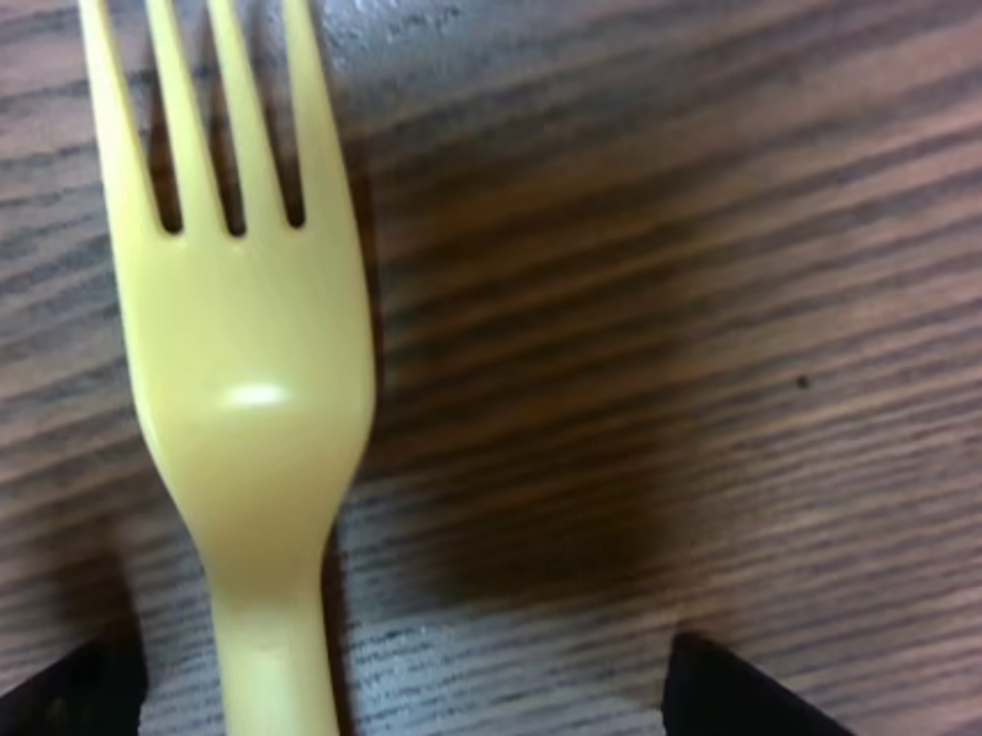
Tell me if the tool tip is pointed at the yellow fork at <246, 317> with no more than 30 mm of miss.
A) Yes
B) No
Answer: B)
